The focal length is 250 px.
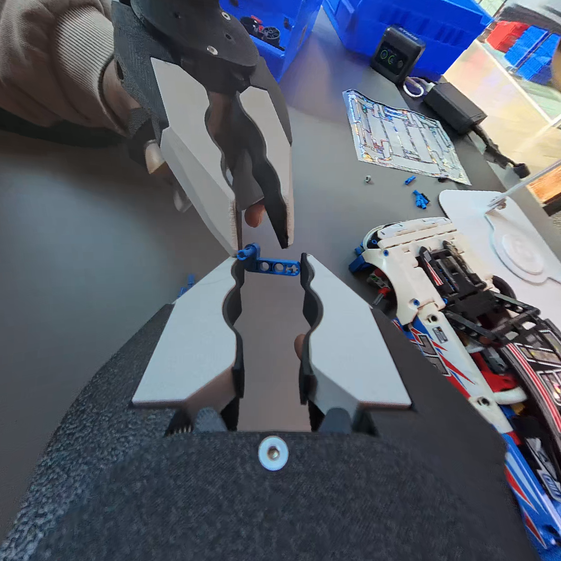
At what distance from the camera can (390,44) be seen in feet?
1.47

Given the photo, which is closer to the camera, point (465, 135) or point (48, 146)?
point (48, 146)

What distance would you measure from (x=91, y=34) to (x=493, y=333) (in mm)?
356

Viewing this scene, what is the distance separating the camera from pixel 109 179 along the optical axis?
222mm

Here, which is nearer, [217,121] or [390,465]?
[390,465]

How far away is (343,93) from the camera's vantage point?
0.41 meters

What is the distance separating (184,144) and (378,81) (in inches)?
20.40

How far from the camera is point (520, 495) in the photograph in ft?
0.54

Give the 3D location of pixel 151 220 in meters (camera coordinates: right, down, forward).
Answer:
(-0.114, -0.053, 0.217)

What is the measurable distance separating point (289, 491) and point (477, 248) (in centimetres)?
38.4

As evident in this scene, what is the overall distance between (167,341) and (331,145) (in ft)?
1.13

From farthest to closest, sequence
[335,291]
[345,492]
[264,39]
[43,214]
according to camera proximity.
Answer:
1. [264,39]
2. [43,214]
3. [335,291]
4. [345,492]

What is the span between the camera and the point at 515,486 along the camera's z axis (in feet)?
0.54

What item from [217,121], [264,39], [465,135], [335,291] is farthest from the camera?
[465,135]

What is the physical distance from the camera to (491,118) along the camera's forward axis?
2441 millimetres

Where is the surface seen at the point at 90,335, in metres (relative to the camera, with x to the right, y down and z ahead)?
(-0.129, 0.037, 0.168)

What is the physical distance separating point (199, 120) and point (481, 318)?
27.0cm

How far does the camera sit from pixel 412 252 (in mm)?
226

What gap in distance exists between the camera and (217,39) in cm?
14.3

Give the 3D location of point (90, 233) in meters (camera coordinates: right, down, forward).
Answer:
(-0.153, -0.038, 0.197)

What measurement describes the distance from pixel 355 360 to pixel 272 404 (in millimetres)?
131

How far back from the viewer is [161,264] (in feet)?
0.67

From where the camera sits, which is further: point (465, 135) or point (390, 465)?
point (465, 135)
